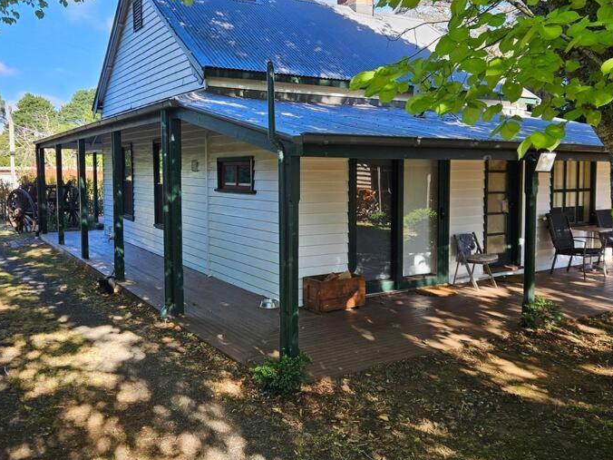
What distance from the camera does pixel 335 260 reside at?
23.2 feet

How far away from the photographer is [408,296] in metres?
7.60

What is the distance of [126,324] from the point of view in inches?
247

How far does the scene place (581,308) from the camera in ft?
23.2

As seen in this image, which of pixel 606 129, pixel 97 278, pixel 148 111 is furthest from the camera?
pixel 97 278

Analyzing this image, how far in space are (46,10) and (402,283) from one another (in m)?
8.13

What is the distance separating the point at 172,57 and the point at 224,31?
1129 mm

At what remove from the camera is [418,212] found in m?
7.92

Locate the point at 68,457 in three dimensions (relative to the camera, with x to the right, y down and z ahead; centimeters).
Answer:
(-168, 160, 336)

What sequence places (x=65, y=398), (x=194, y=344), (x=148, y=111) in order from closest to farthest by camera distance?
(x=65, y=398) → (x=194, y=344) → (x=148, y=111)

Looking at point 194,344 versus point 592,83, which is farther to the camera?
point 194,344

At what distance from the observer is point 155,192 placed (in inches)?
401

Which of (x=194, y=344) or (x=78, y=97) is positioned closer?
(x=194, y=344)

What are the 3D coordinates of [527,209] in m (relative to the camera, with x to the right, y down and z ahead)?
(2.92, -0.29, 6.57)

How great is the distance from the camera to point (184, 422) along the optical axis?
3873 mm

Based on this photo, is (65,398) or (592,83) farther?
(65,398)

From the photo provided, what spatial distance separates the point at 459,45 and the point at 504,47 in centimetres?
20

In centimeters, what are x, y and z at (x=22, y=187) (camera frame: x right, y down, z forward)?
(-993, -149, 1615)

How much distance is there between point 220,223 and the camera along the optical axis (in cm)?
816

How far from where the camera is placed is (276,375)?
14.2ft

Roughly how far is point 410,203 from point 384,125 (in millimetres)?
2200

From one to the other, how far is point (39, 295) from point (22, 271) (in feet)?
7.22

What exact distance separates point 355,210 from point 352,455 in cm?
415
